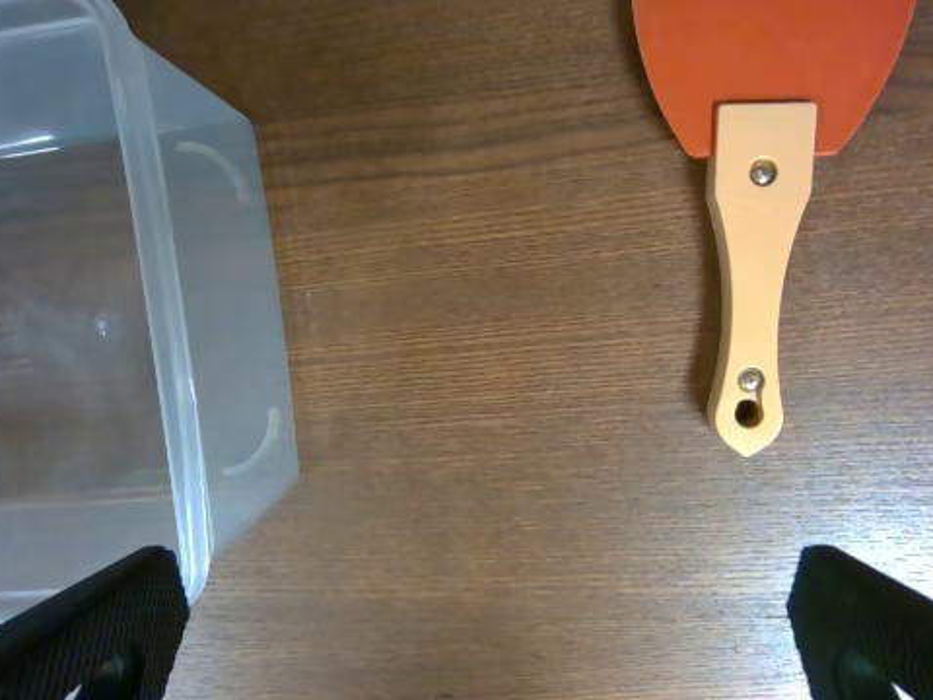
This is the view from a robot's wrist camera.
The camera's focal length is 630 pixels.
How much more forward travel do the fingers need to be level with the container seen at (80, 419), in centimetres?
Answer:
18.1 cm more.
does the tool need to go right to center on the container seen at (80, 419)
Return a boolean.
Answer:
False
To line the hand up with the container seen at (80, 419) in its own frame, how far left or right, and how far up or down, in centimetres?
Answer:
Shift 18.8 cm to the left and 8.2 cm down.
